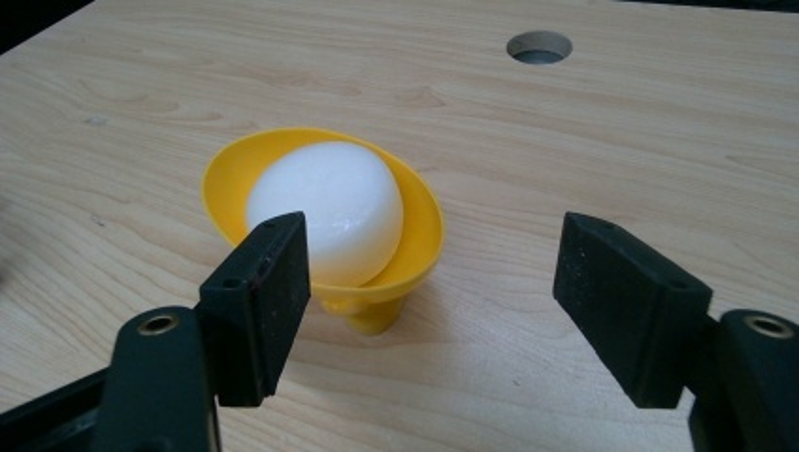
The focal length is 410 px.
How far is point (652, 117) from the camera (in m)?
0.260
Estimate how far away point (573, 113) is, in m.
0.272
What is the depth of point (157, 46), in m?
0.413
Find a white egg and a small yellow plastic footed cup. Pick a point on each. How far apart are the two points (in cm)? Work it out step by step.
White egg: pixel (330, 181), depth ≈ 17.1 cm
Small yellow plastic footed cup: pixel (368, 304), depth ≈ 15.9 cm
Gap in the image plane ≈ 5.2 cm
Depth gap = 17.1 − 15.9 = 1.2 cm
Distance = √(gap in the image plane² + depth gap²) = √(5.2² + 1.2²) = 5.3 cm
